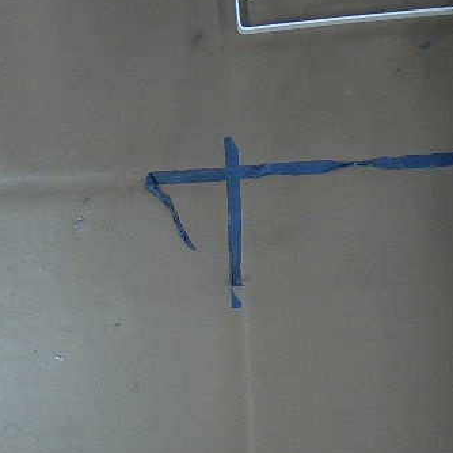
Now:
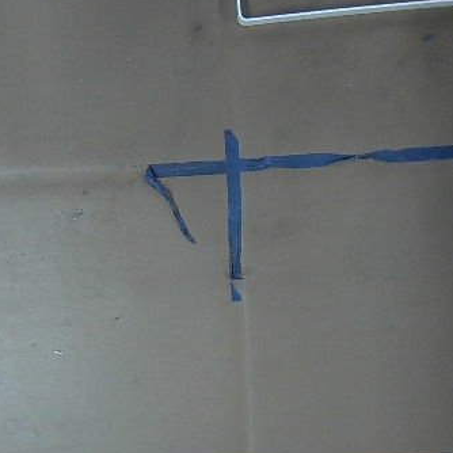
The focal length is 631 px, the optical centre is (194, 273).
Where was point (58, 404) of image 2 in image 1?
[59, 410]
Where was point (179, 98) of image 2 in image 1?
[179, 106]
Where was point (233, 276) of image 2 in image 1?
[233, 282]
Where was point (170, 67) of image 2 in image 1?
[170, 75]
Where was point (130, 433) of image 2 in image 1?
[131, 439]
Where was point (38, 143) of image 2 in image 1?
[39, 150]
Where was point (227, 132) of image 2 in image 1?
[226, 139]
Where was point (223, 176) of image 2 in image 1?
[222, 184]
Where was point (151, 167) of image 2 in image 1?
[151, 174]
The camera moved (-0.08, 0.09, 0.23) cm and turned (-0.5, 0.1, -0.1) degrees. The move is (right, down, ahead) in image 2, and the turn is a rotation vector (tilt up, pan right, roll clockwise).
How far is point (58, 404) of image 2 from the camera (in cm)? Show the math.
Same point in image 1: (59, 410)
Lens distortion: small
With the camera's turn undone = (59, 410) rotated by (0.5, -0.1, 0.1) degrees = (58, 404)
Parallax in x = 58 - 58 = 0 px, too small to triangulate
Depth ≈ 49.7 cm
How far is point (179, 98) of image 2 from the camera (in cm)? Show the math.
Same point in image 1: (179, 106)
Lens distortion: small
With the camera's turn undone = (179, 106) rotated by (0.5, -0.1, 0.1) degrees = (178, 100)
Parallax in y = 100 - 98 = 2 px, too small to triangulate
Depth ≈ 46.1 cm
